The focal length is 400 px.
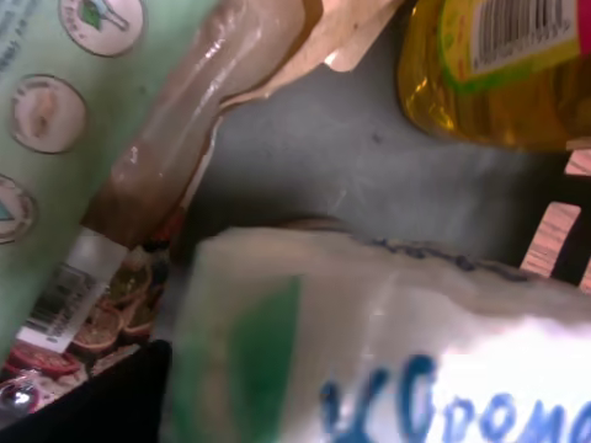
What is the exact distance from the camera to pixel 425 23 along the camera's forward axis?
0.381 feet

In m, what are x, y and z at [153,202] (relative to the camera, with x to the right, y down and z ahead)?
(-0.035, -0.005, 0.104)

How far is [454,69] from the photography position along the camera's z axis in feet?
0.336

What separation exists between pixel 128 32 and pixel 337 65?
0.078 metres

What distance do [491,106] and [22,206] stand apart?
0.101 metres

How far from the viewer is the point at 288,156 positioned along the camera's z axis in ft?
0.442

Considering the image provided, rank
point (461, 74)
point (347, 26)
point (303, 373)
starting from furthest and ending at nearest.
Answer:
point (347, 26) > point (461, 74) > point (303, 373)

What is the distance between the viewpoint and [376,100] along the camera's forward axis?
135mm

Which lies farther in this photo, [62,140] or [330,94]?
[330,94]

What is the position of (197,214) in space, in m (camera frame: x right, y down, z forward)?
(-0.032, -0.002, 0.134)

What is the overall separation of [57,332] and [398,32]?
13.7 centimetres

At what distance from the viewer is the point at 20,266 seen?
0.260ft

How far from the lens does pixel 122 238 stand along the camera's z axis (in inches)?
4.07

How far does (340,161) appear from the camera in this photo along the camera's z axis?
13.7 cm

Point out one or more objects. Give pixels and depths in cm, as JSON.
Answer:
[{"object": "yellow bottle", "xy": [527, 74], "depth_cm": 7.9}, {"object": "green pouch", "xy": [21, 160], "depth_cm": 7.2}, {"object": "white packet", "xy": [430, 357], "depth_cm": 4.8}]

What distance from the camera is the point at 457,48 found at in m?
0.100

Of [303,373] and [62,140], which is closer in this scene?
[303,373]

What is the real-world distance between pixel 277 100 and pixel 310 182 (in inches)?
1.14
